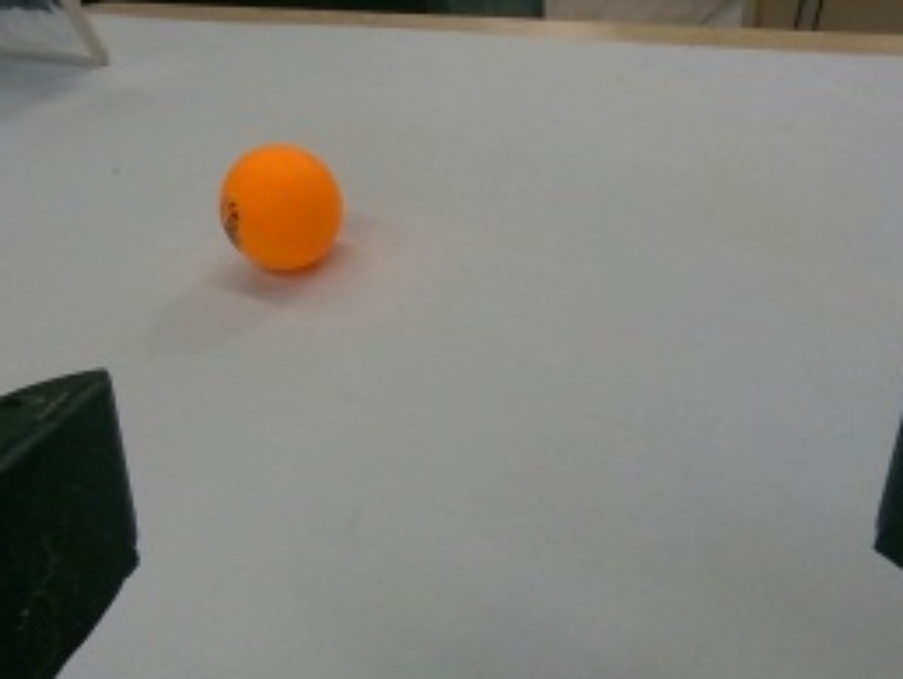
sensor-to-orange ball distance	0.239 m
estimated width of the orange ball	0.037 m
